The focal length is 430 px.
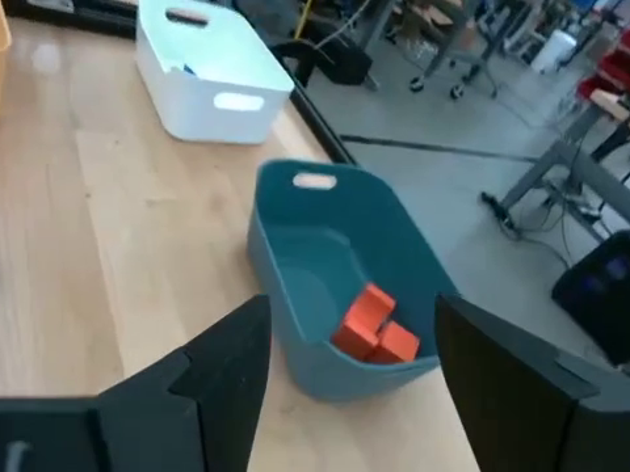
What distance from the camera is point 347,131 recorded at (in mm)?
2516

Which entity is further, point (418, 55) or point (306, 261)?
point (418, 55)

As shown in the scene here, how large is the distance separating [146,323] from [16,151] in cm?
19.8

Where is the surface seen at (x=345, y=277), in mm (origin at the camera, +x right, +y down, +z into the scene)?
(30, 41, 418)

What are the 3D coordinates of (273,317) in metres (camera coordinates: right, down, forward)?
(-0.033, 0.065, 0.336)

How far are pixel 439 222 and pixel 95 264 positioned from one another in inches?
82.83

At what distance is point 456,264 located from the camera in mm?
2048

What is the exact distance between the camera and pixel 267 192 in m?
0.377

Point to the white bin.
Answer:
(210,72)

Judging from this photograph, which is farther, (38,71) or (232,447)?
(38,71)

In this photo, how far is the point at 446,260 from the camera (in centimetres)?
204.1

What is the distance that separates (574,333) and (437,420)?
2107 mm

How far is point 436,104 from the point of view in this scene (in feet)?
11.510

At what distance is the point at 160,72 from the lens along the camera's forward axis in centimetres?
43.7

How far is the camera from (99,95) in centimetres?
45.5

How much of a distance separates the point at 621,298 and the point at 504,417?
2.368 meters

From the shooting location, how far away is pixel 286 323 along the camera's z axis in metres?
0.308

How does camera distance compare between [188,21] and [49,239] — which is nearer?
[49,239]
